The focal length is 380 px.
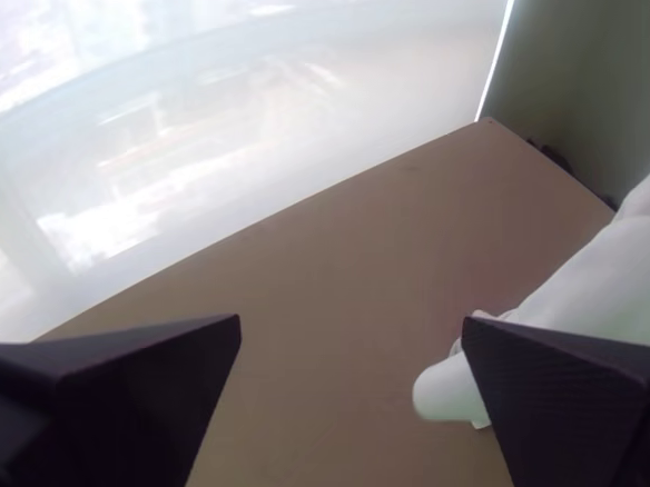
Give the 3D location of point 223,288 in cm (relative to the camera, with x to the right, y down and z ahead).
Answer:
(-13.9, 6.2, 50.8)

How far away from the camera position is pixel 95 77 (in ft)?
1.55

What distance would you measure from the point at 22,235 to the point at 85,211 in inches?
5.50

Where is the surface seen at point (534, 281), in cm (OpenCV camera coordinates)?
(32.1, 6.2, 52.6)

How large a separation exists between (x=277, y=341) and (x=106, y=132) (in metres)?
0.45

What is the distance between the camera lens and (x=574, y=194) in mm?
655

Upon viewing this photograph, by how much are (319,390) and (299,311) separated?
109 millimetres

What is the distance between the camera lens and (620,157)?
4.935 feet

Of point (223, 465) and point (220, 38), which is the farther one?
point (220, 38)

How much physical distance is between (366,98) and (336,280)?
51.8cm

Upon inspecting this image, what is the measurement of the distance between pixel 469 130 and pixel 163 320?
0.69 m

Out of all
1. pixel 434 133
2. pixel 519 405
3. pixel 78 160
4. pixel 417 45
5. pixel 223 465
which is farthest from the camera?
pixel 434 133

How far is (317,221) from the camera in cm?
58.7

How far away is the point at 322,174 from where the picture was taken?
0.96m

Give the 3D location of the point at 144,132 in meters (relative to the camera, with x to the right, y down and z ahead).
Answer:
(-0.320, -0.190, 0.601)

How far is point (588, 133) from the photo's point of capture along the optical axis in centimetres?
160.0

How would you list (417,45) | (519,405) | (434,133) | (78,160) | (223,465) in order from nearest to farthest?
(519,405) → (223,465) → (78,160) → (417,45) → (434,133)

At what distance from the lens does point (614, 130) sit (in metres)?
1.46

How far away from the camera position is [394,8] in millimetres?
695

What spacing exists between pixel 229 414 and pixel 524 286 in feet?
1.46

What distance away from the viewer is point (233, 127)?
711 mm

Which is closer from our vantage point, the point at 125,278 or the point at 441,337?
the point at 441,337

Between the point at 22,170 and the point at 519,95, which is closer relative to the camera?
the point at 22,170
